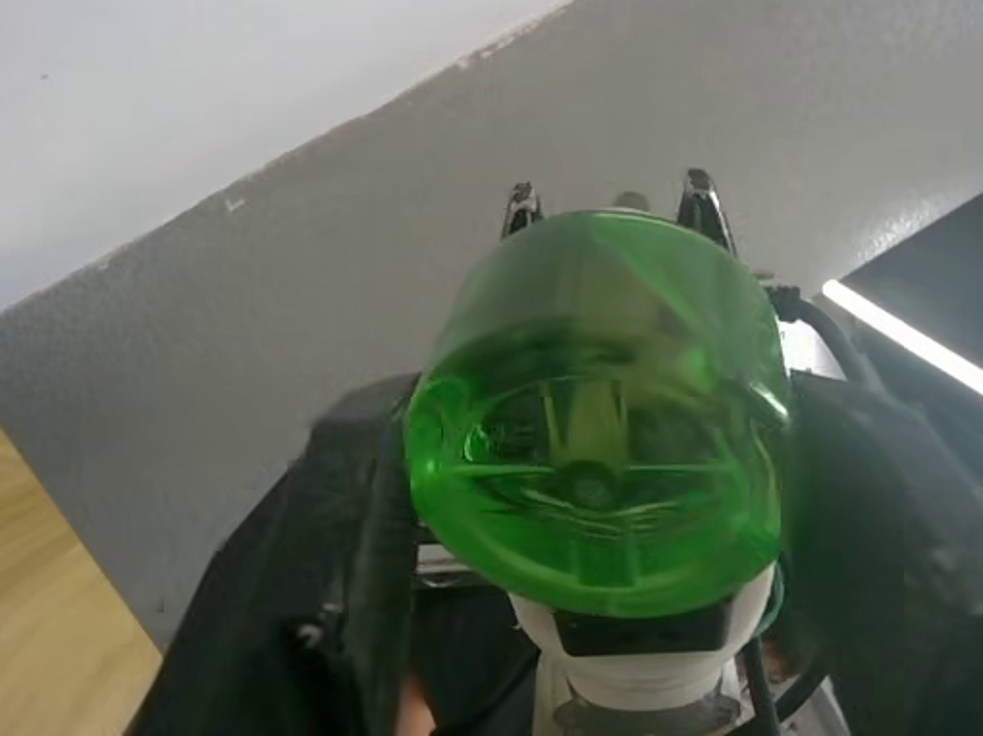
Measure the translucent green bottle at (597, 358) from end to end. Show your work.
Actual size: about 4.7 cm
Opposite edges: (597, 212), (597, 613)
Apparent size = 613 - 212 = 401 px
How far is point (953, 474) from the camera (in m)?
0.066
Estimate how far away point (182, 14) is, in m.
0.332
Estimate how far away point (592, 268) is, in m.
0.086
